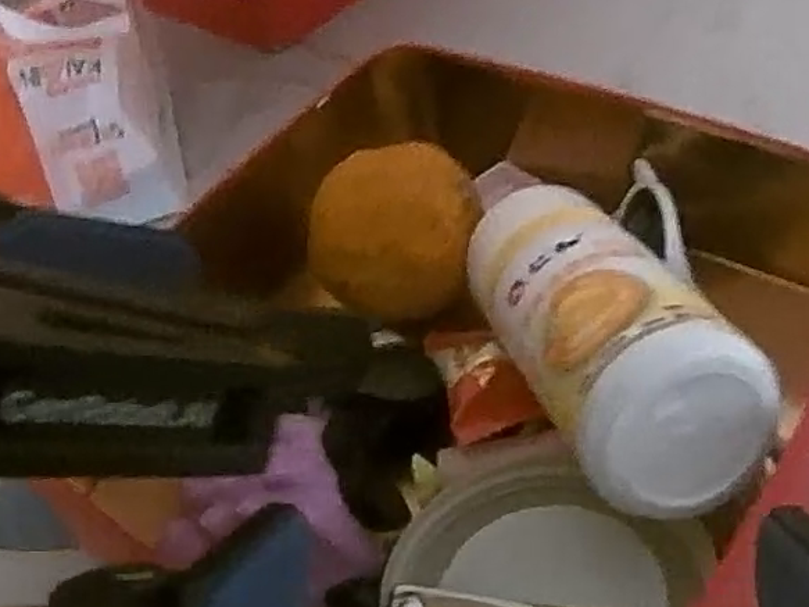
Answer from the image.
Can the hand, opened 6 cm, get around the bottle seen at <663, 399>? Answer yes or no. -> Yes
